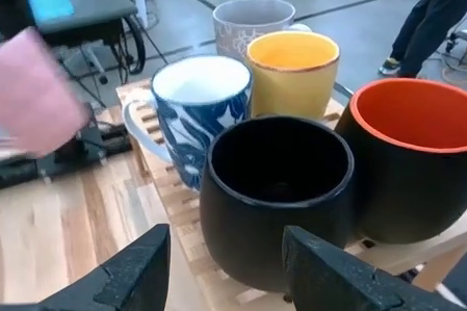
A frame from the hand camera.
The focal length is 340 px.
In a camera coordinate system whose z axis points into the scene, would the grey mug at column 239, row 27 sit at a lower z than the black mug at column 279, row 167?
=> no
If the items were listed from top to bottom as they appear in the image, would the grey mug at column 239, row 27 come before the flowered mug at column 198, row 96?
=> yes
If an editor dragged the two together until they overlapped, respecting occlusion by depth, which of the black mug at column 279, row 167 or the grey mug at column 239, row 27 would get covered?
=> the grey mug
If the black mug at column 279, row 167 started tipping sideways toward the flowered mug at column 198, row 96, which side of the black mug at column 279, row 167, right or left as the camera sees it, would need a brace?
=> left
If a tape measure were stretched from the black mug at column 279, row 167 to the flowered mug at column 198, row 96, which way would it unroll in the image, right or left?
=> left
